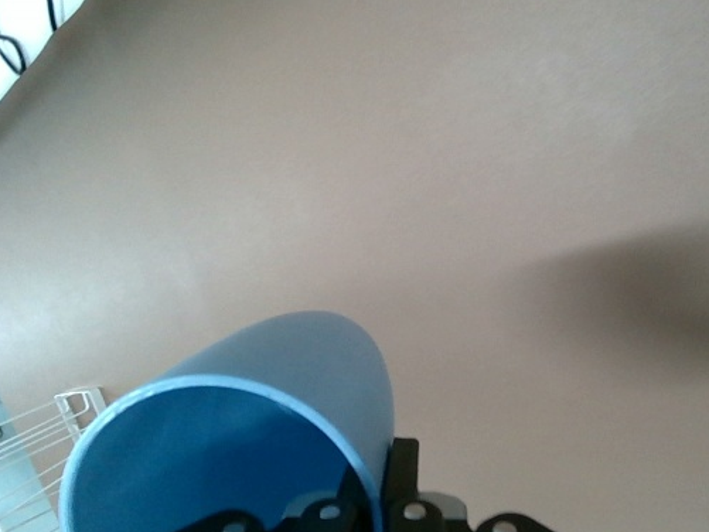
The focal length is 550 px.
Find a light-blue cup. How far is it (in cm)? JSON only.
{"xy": [254, 426], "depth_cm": 19.3}
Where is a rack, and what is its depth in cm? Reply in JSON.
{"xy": [48, 433], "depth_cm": 93.8}
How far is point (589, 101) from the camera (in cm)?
31.2
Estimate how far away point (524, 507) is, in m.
0.423
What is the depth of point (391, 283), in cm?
43.2
